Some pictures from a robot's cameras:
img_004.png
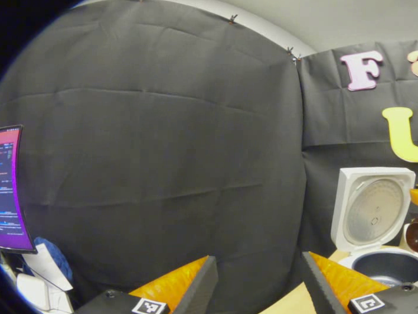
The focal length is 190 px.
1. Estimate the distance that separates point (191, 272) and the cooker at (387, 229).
The Euclidean distance from point (191, 272) to the cooker at (387, 229) measures 22.6 inches.
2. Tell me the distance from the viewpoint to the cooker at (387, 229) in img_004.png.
The cooker at (387, 229) in img_004.png sits 12.5 inches from the camera.
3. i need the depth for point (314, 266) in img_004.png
The distance between the lens and point (314, 266) in img_004.png is 3.8 inches.
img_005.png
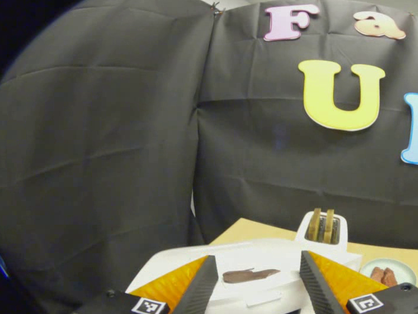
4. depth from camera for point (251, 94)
Point (251, 94) is at a depth of 32.1 inches.
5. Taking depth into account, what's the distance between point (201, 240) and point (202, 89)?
The estimated distance from point (202, 89) to point (201, 240) is 40.7 inches.
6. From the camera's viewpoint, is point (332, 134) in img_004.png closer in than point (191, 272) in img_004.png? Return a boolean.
false
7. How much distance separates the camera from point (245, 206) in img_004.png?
The distance between the lens and point (245, 206) in img_004.png is 33.1 inches.
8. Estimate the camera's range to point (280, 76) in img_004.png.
In camera coordinates, point (280, 76) in img_004.png has a depth of 44.6 inches.
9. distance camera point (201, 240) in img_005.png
The distance from the camera to point (201, 240) in img_005.png comes out to 43.8 inches.
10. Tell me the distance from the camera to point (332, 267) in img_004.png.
Point (332, 267) in img_004.png sits 3.6 inches from the camera.
